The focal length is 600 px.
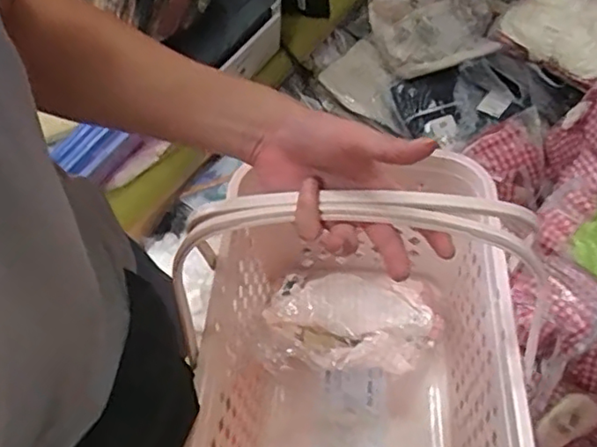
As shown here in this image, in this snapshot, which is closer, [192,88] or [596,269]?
[192,88]

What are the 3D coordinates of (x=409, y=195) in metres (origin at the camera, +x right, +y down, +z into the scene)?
(0.078, -0.020, 0.424)

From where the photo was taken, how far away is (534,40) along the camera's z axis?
4.753 feet

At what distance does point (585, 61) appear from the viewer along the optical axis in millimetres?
1368

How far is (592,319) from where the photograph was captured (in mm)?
986

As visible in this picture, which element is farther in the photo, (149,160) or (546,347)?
(149,160)

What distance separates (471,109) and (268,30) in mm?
486

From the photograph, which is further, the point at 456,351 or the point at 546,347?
the point at 546,347

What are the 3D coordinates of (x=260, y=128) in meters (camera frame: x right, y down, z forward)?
(-0.028, -0.069, 0.442)

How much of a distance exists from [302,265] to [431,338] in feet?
0.667

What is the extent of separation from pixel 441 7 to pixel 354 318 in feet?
3.431

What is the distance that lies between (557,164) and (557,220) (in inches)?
7.38

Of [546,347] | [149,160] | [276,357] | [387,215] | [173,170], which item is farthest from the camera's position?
[173,170]

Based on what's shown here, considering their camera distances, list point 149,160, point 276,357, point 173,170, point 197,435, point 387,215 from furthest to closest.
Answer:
1. point 173,170
2. point 149,160
3. point 276,357
4. point 197,435
5. point 387,215

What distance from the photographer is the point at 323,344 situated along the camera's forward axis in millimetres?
688

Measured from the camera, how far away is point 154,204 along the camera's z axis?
1.367 m

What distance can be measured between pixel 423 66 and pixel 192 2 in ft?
1.843

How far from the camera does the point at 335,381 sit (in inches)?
29.81

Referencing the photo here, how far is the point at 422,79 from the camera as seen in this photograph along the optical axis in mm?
1394

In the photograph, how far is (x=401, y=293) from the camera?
0.725 meters

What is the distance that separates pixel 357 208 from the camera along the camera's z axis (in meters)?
0.430

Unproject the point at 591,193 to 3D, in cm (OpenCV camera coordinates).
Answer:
(55.7, -5.8, 114.6)

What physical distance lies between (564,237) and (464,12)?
0.638m
